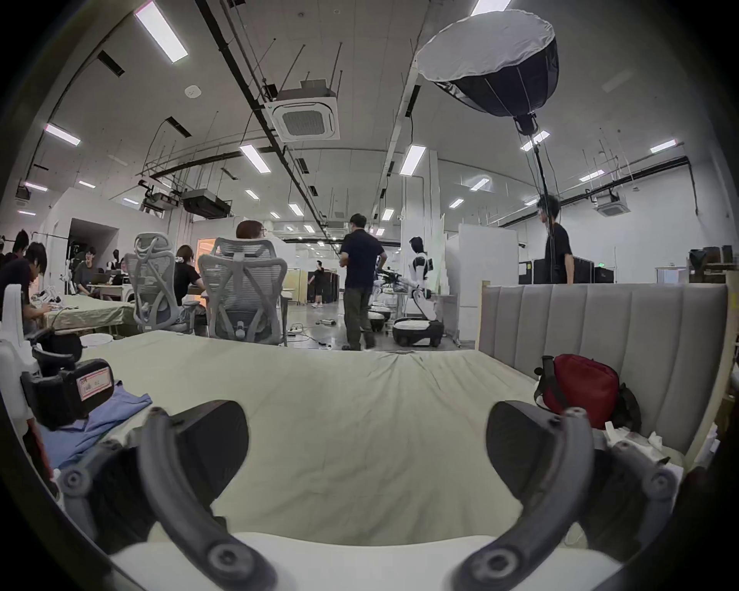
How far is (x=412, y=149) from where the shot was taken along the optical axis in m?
3.394

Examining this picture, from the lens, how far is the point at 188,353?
72.3 cm

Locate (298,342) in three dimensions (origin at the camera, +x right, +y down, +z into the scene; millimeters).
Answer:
(-964, 635, 2836)

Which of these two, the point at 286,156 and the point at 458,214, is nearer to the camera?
the point at 286,156

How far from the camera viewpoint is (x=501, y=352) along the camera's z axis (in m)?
0.840

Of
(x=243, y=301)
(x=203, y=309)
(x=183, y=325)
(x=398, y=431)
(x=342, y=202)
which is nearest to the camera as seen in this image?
(x=398, y=431)

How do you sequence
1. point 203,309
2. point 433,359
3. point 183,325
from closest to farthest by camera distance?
point 433,359
point 183,325
point 203,309

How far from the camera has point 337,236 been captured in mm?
8093

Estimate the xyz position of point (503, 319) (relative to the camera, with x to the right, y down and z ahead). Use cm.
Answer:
(58.8, 10.6, 84.9)

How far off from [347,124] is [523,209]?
6571mm

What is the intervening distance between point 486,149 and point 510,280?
4.632 metres

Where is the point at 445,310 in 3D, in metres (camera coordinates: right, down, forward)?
(1.256, 0.245, 3.496)

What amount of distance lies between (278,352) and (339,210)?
26.368ft

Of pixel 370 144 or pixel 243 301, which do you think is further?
pixel 370 144

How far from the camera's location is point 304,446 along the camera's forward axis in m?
0.352

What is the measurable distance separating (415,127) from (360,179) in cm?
269.6

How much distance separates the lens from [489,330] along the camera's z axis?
0.960 meters

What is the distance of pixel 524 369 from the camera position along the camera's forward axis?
67.5 centimetres

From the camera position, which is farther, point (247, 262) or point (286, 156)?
point (286, 156)

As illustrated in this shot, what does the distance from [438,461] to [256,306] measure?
1.153 meters

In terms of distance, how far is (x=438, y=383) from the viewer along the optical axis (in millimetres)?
678

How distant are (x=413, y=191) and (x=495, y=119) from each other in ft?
10.062

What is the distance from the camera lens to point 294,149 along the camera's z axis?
17.592ft
